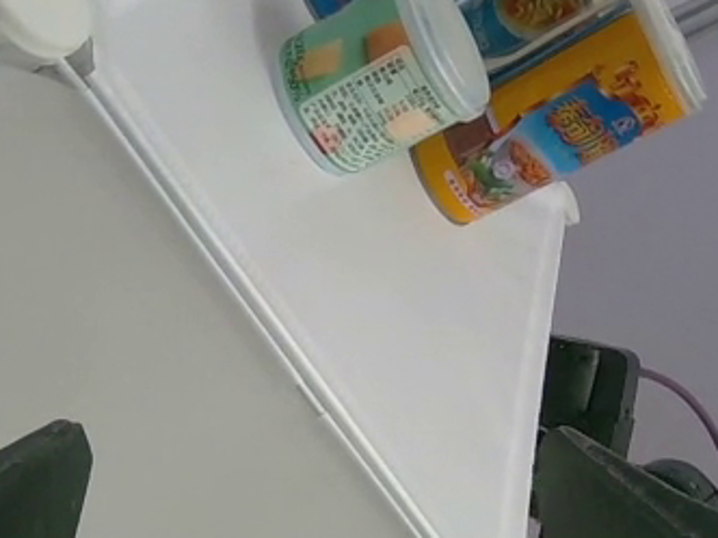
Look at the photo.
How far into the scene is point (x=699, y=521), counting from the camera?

about 98 mm

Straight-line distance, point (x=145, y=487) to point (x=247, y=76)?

about 170 mm

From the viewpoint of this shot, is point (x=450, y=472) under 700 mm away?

yep

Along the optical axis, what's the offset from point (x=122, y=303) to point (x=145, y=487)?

about 51 mm

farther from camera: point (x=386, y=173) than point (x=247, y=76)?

yep

